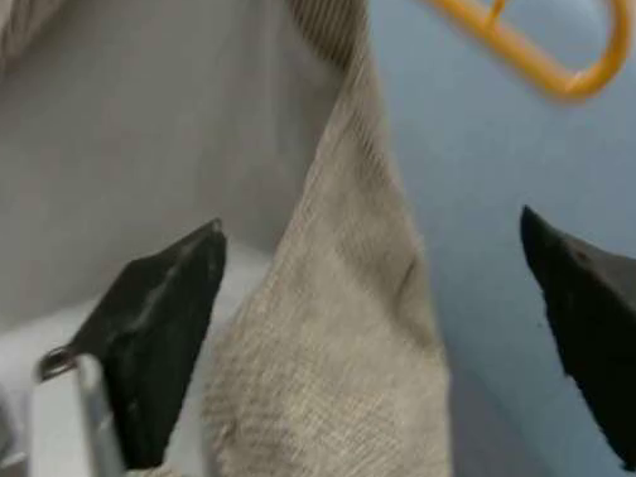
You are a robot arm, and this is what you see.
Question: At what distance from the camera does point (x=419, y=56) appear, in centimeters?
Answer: It's 55.3 cm away.

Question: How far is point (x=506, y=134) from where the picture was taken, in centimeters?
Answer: Roughly 50.2 cm from the viewpoint.

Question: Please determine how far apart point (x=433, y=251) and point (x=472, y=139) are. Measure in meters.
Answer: I'd say 0.125 m.

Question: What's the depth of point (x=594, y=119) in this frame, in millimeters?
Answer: About 447 mm from the camera.

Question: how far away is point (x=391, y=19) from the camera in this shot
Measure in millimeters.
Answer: About 569 mm.

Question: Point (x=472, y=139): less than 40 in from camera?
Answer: yes

